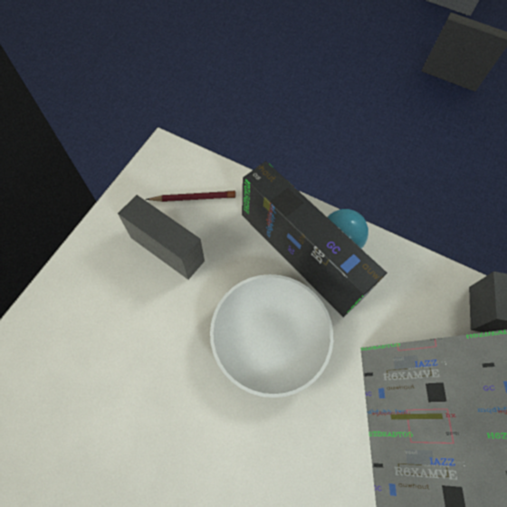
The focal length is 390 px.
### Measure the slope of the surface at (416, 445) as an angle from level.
41°.

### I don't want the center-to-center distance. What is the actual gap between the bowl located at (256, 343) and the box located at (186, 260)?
4.8 cm.

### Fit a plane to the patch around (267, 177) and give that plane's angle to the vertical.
90°.

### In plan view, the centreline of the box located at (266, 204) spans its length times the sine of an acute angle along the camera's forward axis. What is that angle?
48°.

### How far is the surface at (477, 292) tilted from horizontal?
90°.

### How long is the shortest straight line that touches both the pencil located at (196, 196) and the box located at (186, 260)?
2.5 cm.

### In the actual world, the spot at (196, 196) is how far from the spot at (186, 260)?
10.4 cm.

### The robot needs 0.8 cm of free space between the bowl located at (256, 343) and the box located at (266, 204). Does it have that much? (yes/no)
Yes.

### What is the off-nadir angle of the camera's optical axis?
25°.

